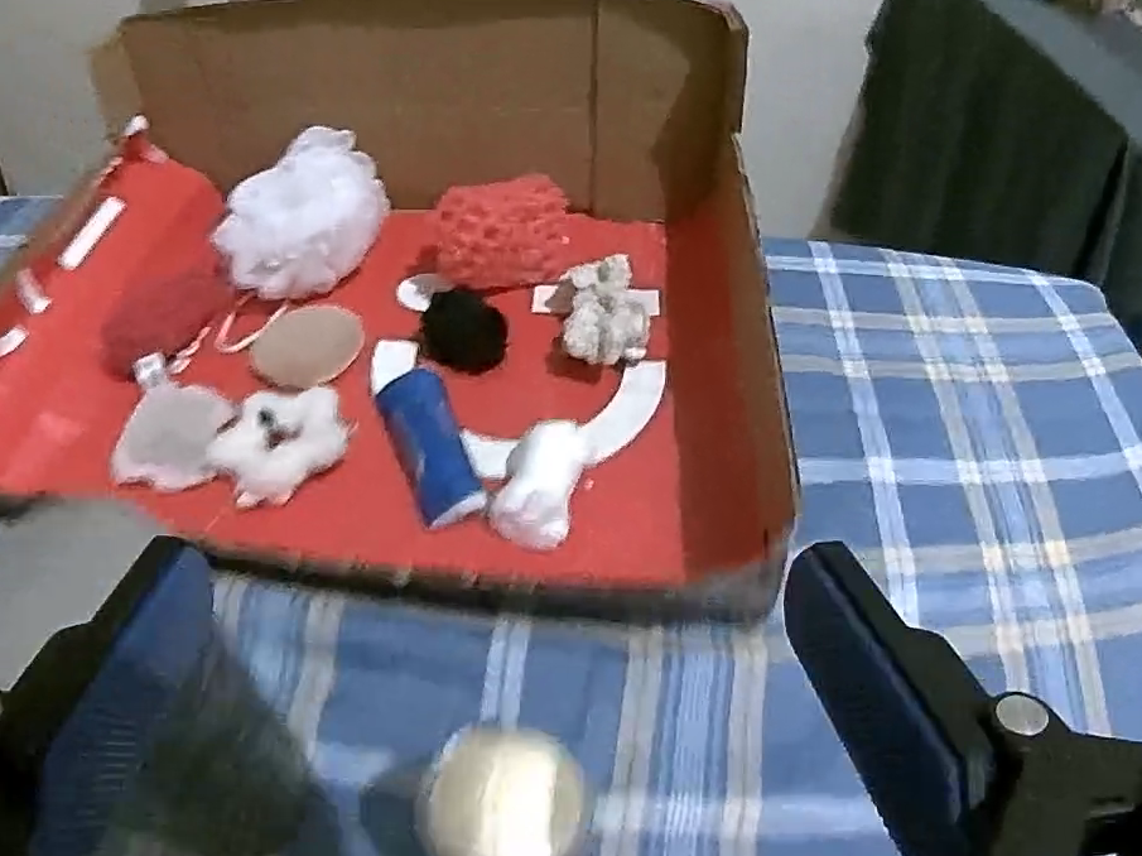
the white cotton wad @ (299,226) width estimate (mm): 92
